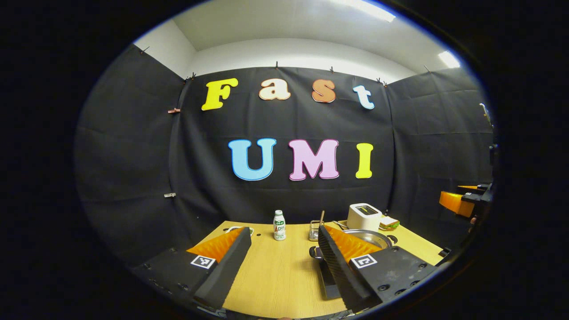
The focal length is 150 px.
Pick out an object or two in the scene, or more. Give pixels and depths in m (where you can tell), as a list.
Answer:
- wooden stick (322, 218)
- green cap (278, 212): 0.678 m

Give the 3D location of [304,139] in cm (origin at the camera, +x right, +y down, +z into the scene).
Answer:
(14.0, -18.4, 98.8)

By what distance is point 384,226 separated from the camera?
0.58 metres

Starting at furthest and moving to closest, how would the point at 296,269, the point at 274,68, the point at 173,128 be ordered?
the point at 274,68, the point at 173,128, the point at 296,269

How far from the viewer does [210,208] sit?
2.896ft

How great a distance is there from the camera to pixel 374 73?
1.06 metres

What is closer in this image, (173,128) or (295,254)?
(295,254)

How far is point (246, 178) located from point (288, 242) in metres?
0.54

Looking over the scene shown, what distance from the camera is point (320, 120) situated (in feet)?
3.30

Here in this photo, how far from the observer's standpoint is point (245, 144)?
94.8cm

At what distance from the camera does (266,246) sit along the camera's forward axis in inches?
24.03

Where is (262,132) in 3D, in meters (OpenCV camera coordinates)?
(-0.151, -0.242, 0.966)

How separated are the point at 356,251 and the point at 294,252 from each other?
2.017ft

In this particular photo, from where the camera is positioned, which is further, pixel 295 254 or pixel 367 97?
pixel 367 97

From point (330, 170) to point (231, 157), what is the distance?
0.70m

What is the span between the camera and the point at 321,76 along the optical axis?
3.385 ft

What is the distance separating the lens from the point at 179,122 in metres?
0.88

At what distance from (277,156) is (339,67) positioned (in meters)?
1.21
